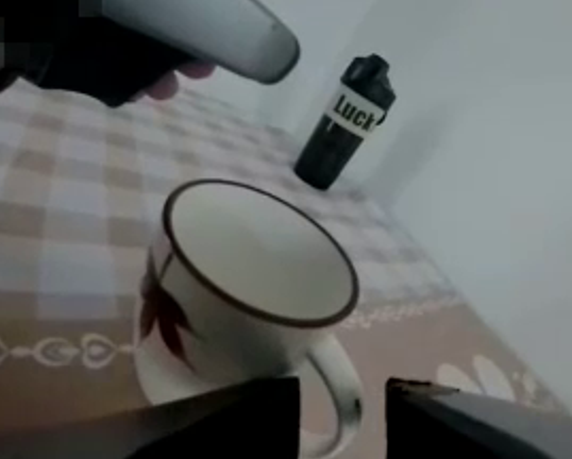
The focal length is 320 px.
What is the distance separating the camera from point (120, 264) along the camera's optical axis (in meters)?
0.20

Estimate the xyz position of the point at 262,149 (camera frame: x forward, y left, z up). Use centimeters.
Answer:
(51.4, 4.0, 12.9)

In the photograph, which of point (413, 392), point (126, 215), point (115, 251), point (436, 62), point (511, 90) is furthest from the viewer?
point (436, 62)

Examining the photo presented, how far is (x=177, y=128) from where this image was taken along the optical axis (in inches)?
16.17

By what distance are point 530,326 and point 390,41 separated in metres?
0.60

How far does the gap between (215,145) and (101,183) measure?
8.24 inches

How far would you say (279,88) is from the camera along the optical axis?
2.286 ft

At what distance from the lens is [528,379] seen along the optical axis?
314 mm

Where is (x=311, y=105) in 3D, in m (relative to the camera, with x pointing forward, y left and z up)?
(0.749, -0.057, 0.304)

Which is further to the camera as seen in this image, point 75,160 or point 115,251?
point 75,160

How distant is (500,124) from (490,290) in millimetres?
259

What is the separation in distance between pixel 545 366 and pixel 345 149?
16.87 inches

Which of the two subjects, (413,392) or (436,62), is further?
(436,62)

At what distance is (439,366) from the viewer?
0.27 m

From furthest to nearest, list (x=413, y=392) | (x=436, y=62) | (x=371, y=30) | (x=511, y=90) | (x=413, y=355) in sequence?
(x=371, y=30), (x=436, y=62), (x=511, y=90), (x=413, y=355), (x=413, y=392)

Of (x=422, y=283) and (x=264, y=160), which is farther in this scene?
(x=264, y=160)

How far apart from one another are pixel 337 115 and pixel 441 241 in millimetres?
259

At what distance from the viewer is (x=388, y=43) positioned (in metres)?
0.59

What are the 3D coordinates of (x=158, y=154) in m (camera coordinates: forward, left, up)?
(0.331, 0.136, 0.079)

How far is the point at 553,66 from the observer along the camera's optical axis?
344 millimetres

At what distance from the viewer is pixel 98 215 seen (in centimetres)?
21.8

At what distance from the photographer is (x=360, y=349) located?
0.24m

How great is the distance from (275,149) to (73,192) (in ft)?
1.22
